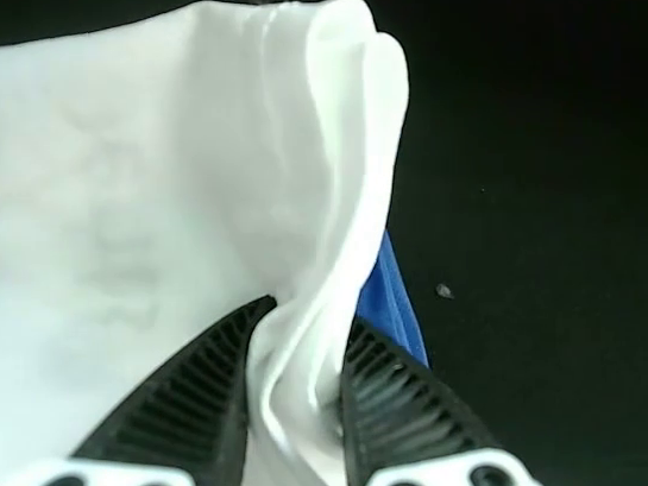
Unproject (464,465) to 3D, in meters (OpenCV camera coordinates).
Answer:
(0.020, 0.032, 0.079)

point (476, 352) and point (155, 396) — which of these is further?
point (476, 352)

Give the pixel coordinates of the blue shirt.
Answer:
(396, 303)

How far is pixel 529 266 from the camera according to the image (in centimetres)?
29.2

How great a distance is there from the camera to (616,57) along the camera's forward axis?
346 millimetres

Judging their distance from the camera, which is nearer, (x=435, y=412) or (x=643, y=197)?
(x=435, y=412)

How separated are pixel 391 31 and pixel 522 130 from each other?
94mm

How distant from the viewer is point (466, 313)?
27.3 centimetres

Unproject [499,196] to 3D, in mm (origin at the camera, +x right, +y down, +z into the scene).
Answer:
(96, -25, 292)

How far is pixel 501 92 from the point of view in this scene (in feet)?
1.00

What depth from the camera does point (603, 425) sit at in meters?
0.29

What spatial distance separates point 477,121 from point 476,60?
3.7 centimetres

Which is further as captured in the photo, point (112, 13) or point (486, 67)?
point (486, 67)

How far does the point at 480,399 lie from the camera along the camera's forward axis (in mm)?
267

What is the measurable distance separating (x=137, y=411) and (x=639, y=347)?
0.31 metres

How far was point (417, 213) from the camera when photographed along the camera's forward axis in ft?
0.89

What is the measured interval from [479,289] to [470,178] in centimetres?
5.9

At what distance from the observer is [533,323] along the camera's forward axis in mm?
287
